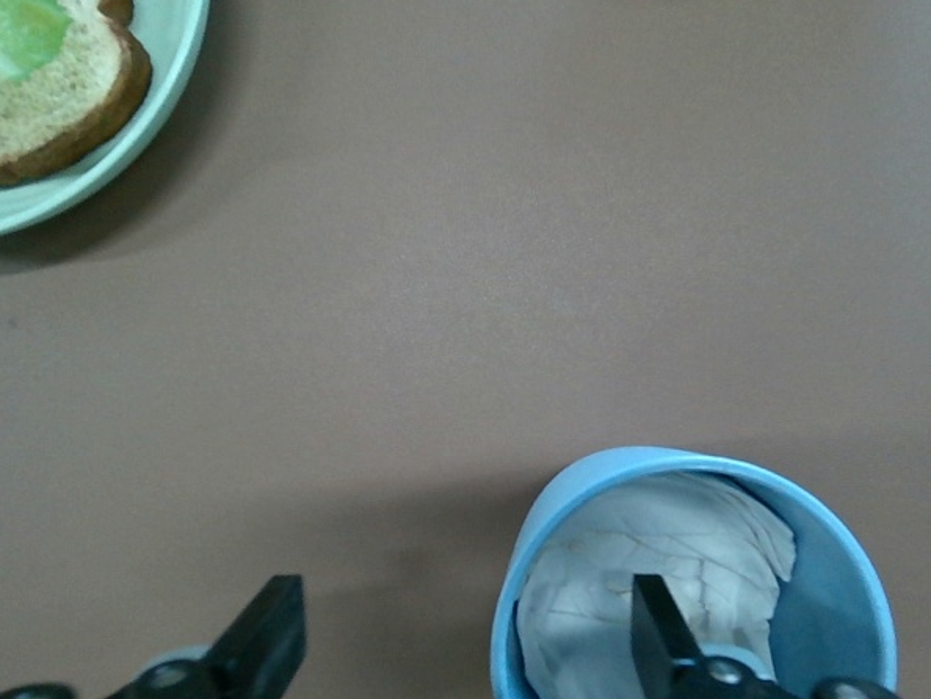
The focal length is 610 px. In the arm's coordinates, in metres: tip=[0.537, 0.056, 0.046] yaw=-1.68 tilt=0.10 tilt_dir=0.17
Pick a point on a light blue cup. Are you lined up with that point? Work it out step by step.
Light blue cup: pixel (834, 629)
Where the gripper would land: (482, 536)
Gap right in the picture ≈ 0.084 m
Gap up in the picture ≈ 0.002 m
Picture right, in the arm's axes = (cos(yaw), sin(yaw)) = (cos(-1.68), sin(-1.68)) = (-0.109, -0.994)
Picture up, in the arm's axes = (-sin(yaw), cos(yaw)) = (0.994, -0.109)
Move = gap right * picture right + gap up * picture up = 0.084 * (-0.109, -0.994) + 0.002 * (0.994, -0.109) = (-0.007, -0.084) m
Goal = tip + move = (0.537, 0.056) + (-0.007, -0.084) = (0.530, -0.028) m
Length of the move = sqrt((-0.007)^2 + (-0.084)^2) = 0.084 m
Lined up (within 0.02 m)? 0.084 >= 0.02, so no
